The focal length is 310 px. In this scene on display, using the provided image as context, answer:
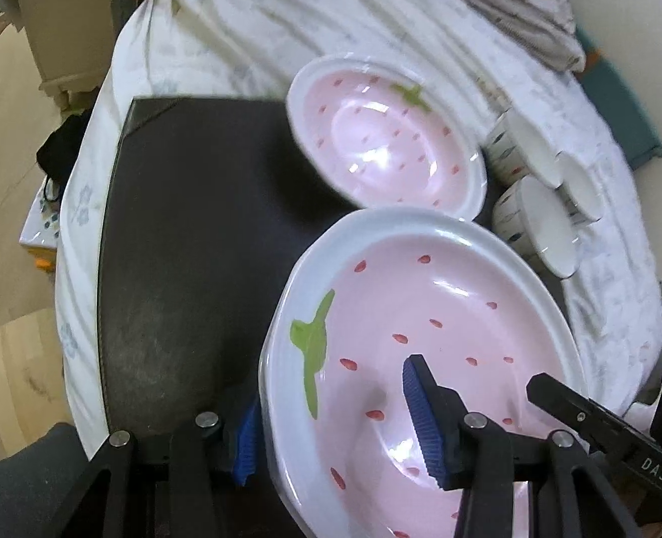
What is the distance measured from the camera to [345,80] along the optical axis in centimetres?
25.5

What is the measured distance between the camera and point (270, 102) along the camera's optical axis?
0.24 meters

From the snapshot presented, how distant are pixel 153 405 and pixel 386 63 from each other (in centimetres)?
35.7

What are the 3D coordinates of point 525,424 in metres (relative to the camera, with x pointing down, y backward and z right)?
(0.087, -0.134, 0.110)

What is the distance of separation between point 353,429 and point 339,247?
0.08 meters

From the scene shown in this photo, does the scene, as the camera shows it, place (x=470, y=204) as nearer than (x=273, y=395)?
No

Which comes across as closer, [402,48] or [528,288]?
[528,288]

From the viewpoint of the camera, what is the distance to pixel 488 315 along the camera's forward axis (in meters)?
0.17

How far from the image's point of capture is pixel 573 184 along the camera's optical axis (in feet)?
1.04

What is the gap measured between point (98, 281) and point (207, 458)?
0.509 feet

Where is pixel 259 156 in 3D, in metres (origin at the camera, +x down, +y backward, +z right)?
(-0.085, -0.219, -0.054)

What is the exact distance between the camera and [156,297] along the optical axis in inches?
6.62

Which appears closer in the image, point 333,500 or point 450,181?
point 333,500

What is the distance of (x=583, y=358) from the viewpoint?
0.30 metres

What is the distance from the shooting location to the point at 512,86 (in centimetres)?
42.8

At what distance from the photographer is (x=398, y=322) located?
15.0cm

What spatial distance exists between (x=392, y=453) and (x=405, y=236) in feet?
0.34
